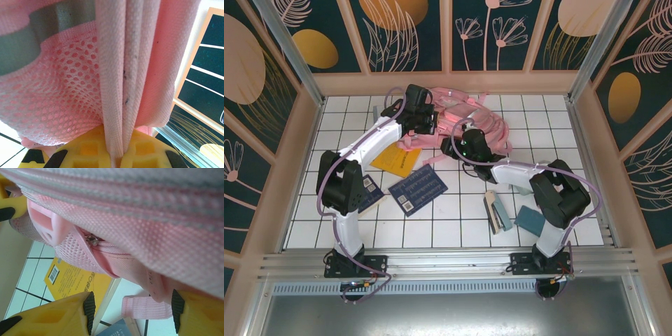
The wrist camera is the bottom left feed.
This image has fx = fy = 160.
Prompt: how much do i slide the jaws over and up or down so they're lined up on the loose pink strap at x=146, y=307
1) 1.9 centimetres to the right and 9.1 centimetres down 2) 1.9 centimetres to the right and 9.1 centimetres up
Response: 1) 1.9 centimetres to the right and 9.1 centimetres down

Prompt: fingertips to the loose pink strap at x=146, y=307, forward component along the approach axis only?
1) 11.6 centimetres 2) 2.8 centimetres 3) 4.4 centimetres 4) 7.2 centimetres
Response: 4) 7.2 centimetres

